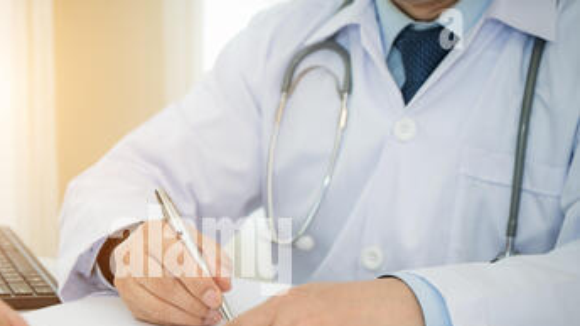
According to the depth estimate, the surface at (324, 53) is one hundred thirty-one centimetres from the camera.
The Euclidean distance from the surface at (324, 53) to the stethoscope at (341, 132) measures ten centimetres.
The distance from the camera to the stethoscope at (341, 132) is one hundred twenty-seven centimetres.
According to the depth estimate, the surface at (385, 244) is one hundred twenty-five centimetres from the camera.
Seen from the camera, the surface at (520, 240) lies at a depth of one hundred eighteen centimetres.
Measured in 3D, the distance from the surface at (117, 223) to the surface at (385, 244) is thirty centimetres.
